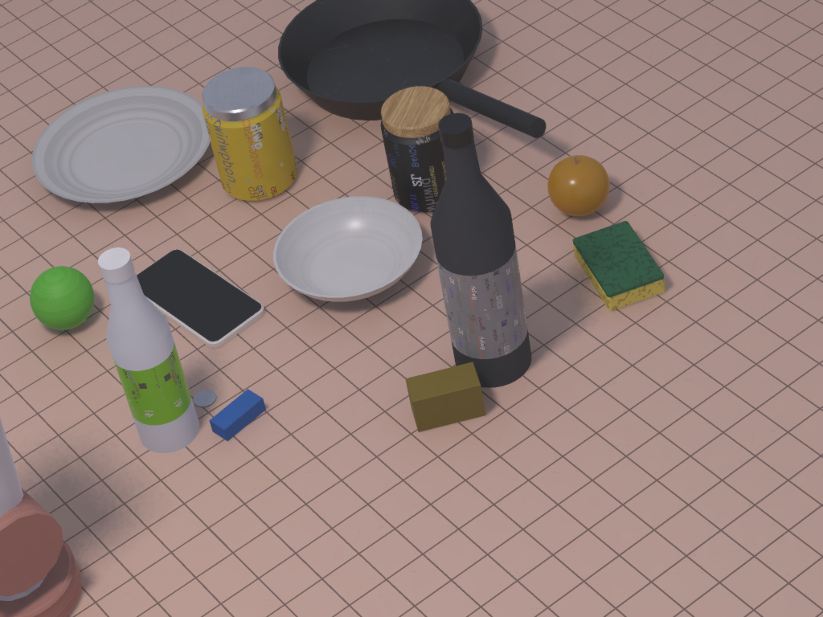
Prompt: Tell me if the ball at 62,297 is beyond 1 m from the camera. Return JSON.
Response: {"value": true}

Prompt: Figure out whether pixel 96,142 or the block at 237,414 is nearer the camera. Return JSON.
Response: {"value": "block at 237,414"}

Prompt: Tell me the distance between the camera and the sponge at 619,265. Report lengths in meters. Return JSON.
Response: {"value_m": 2.11}

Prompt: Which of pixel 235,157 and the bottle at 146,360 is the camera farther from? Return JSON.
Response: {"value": "pixel 235,157"}

